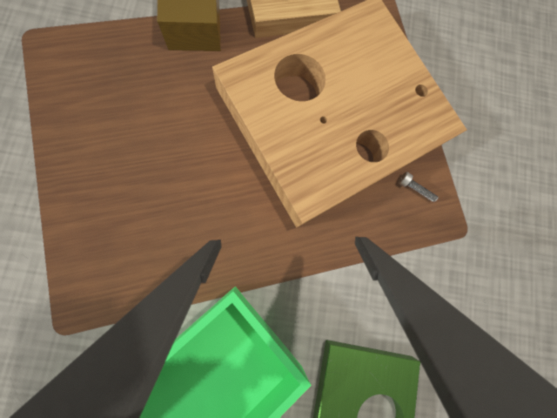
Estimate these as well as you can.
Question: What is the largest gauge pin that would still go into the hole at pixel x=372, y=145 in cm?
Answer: 2.6 cm

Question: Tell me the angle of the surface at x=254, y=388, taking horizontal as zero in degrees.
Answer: 0 degrees

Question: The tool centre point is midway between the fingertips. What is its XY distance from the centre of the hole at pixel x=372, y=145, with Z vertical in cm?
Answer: 10.1 cm

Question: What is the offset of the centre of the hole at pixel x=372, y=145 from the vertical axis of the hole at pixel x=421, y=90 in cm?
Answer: 6.4 cm

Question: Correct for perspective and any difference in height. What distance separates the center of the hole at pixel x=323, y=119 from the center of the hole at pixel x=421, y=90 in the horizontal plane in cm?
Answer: 8.5 cm

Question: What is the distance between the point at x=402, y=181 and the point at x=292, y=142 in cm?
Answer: 9.6 cm

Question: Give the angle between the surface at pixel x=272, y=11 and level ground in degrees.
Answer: 0 degrees

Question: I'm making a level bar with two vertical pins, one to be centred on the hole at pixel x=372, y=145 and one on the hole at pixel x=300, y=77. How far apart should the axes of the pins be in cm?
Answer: 7.5 cm

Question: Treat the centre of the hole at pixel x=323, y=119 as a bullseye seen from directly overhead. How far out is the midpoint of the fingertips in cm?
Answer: 9.7 cm

